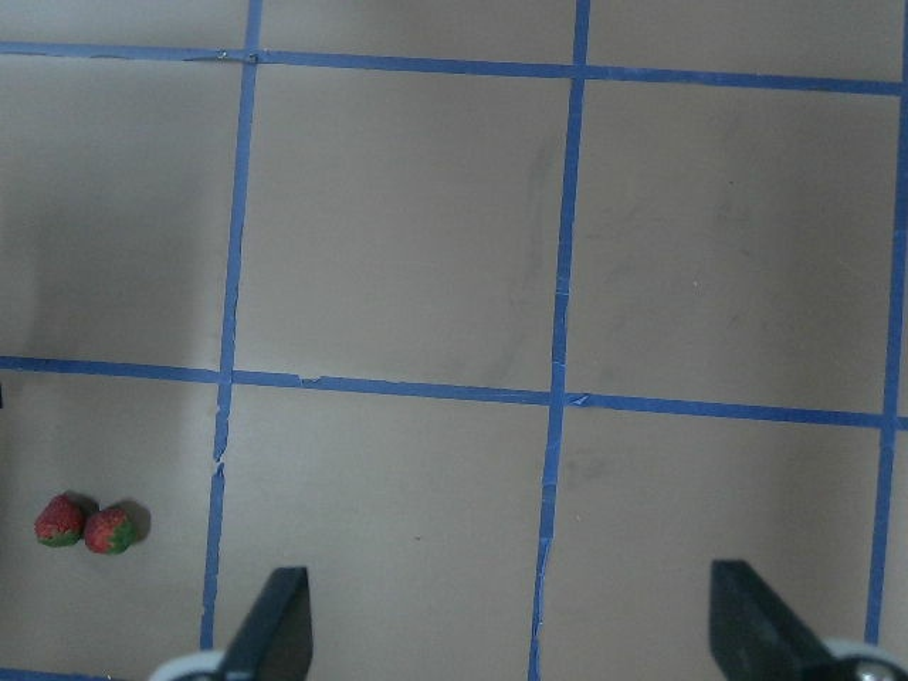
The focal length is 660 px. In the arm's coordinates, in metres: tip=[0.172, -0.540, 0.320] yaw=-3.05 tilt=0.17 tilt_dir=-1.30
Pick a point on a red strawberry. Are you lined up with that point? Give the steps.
Red strawberry: at (61, 521)
Spot straight below the gripper: (492, 451)
Gap right in the image ≈ -0.308 m
Gap up in the image ≈ -0.043 m
Image right, in the arm's axes = (cos(yaw), sin(yaw)) = (cos(-3.05), sin(-3.05)) = (-0.996, -0.091)
Image up, in the arm's axes = (-sin(yaw), cos(yaw)) = (0.091, -0.996)
Move = gap right × image right + gap up × image up = -0.308 × (-0.996, -0.091) + (-0.043) × (0.091, -0.996) = (0.303, 0.071) m
Goal = tip + move = (0.172, -0.540) + (0.303, 0.071) = (0.475, -0.469) m
Length of the move = √(0.303² + 0.071²) = 0.311 m
Lined up (within 0.02 m)? 0.311 ≥ 0.02, so no
